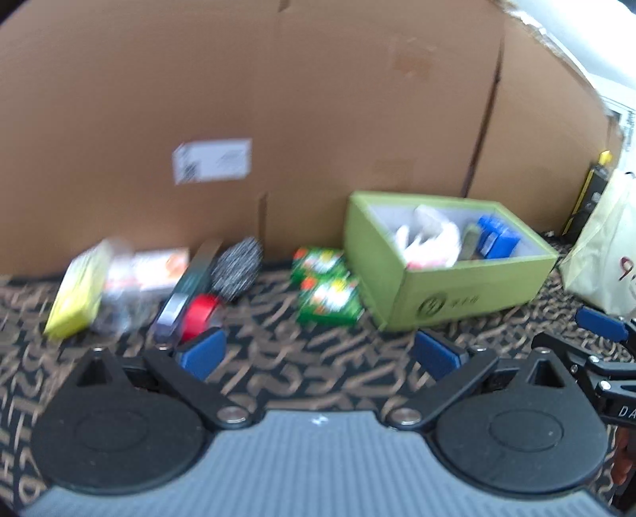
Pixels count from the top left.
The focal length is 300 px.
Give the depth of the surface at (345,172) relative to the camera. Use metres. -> around 0.355 metres
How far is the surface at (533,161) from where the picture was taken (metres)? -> around 0.459 metres
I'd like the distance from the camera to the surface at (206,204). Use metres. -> around 0.315 metres
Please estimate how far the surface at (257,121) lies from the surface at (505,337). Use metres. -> around 0.385 metres
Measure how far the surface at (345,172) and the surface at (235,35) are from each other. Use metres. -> around 0.209 metres
